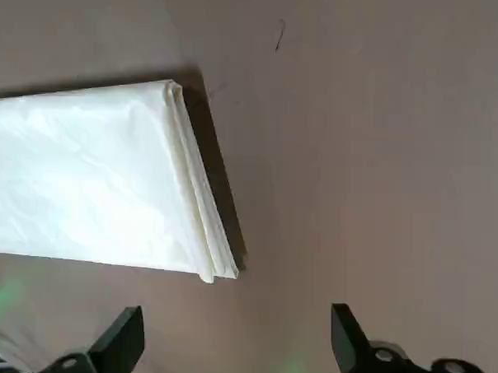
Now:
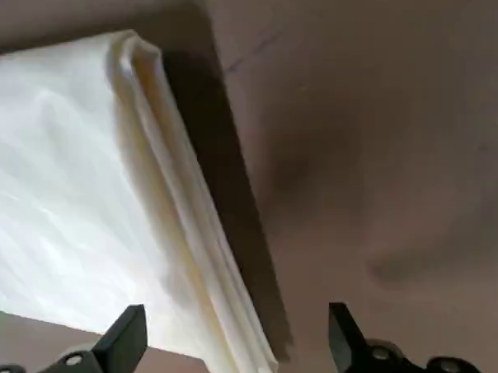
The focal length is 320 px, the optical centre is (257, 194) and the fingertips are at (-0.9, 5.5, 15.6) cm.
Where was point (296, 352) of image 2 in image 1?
[249, 265]
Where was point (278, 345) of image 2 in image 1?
[237, 257]
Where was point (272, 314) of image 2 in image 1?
[233, 236]
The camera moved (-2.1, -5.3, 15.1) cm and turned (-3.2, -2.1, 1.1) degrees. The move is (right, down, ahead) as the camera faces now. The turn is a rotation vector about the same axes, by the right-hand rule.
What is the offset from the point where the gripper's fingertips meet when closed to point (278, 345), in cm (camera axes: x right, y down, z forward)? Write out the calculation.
Match in image 1: (237, 257)
Lens distortion: small
Corrected for the turn = (237, 257) rotated by (3.2, 2.1, -1.1) degrees = (250, 239)
Parallax in y = 239 - 345 = -106 px
Pixels from centre = 239 - 194 = 45 px
Depth = (focal length * move down - pixels from centre * move ahead) / parallax = (320 * (-5.3) - 45 * 15.1) / (-106) = (-1696 - 679.5) / (-106) = -2375.5 / (-106) = 22.4 cm
Right of the camera = (x - centre x) * depth / focal length = (278 - 257) * 22.4 / 320 = 1.5 cm
Down from the camera = (y - centre y) * depth / focal length = (345 - 194) * 22.4 / 320 = 10.6 cm
From the fingertips = (right, down, depth) - fingertips = (1.5, 10.6, 22.4) - (-0.9, 5.5, 15.6) = (2.4, 5.1, 6.8) cm
Is that point where the fingertips would close? no
